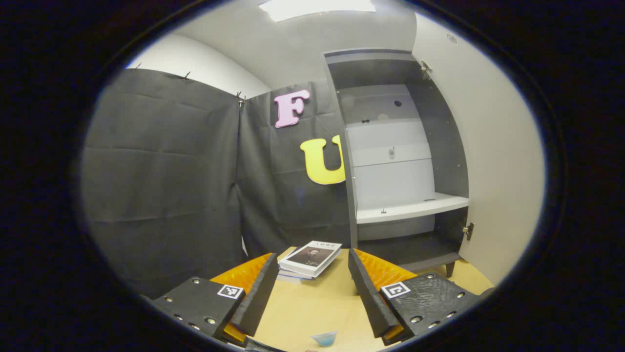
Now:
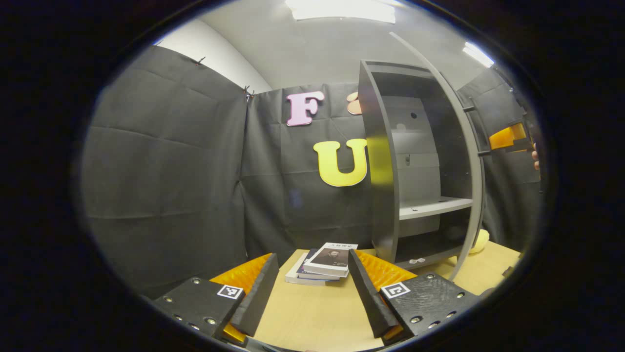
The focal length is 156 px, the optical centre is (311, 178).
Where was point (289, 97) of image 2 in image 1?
[276, 99]
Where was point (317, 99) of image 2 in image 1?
[302, 98]
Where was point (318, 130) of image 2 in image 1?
[305, 129]
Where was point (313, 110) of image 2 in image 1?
[299, 110]
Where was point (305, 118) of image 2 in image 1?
[292, 118]
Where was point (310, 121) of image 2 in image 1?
[296, 120]
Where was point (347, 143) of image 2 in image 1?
[333, 139]
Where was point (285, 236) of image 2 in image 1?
[279, 234]
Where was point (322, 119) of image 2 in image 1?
[308, 117]
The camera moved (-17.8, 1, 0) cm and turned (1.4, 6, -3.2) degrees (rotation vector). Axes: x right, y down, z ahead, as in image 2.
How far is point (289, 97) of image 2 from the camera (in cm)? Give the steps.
Same point in image 1: (276, 99)
Lens distortion: too large to triangulate
Estimated depth ≈ 106.5 cm
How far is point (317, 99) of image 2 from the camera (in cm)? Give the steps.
Same point in image 1: (302, 98)
Lens distortion: too large to triangulate
Estimated depth ≈ 104.2 cm
